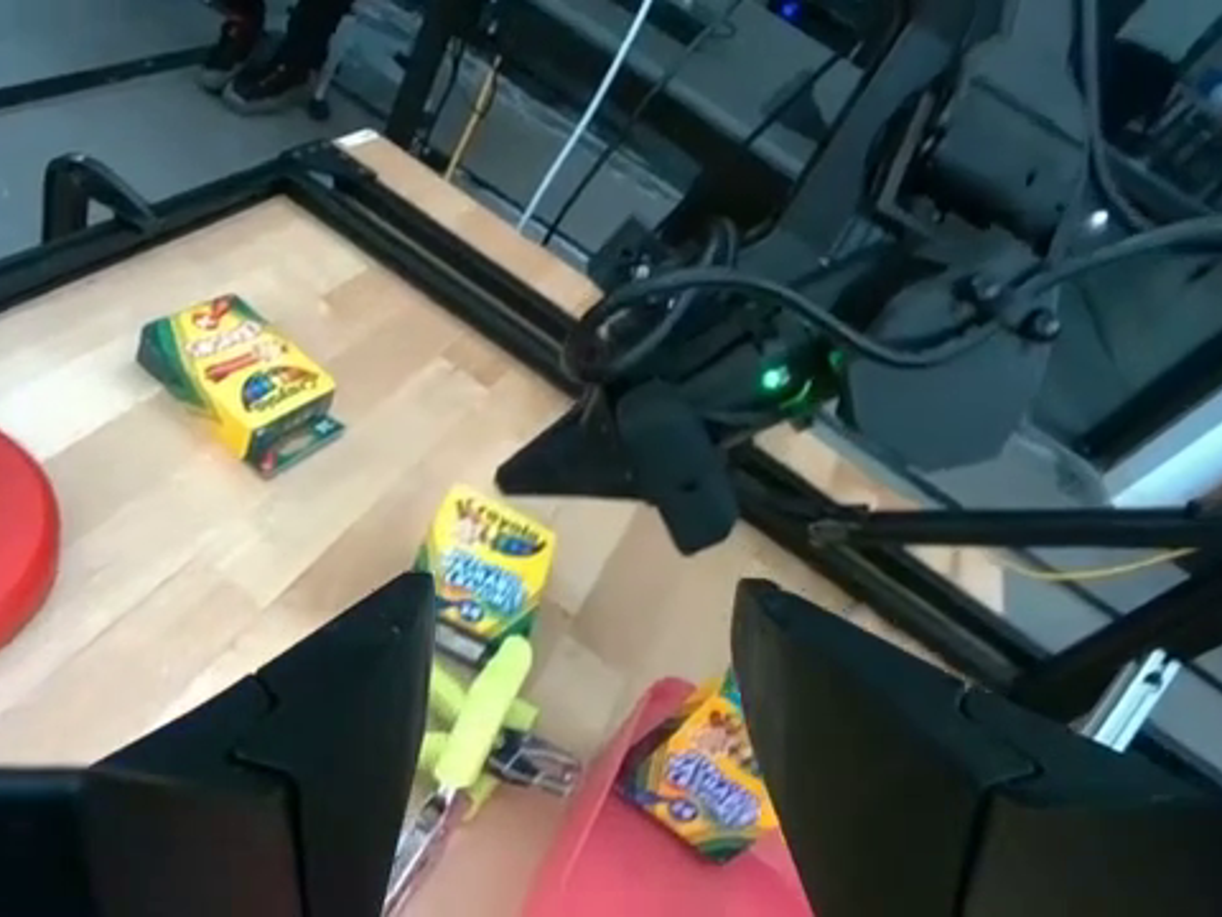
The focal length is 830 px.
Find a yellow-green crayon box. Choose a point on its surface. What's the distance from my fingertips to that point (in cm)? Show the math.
Where the fingertips would meet: pixel (580, 611), depth: about 11.0 cm
Yellow-green crayon box: pixel (691, 778), depth: about 41.9 cm
Ahead = object depth - fingertip depth = 41.9 - 11.0 = 30.9 cm
Right of the fingertips: about 8.5 cm
Down from the fingertips: about 14.0 cm
Straight-line distance = sqrt(ahead^2 + right^2 + down^2) = sqrt(30.9^2 + 8.5^2 + 14.0^2) = 35.0 cm
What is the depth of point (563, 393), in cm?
67.0
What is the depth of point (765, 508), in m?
0.645
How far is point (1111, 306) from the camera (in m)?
3.151
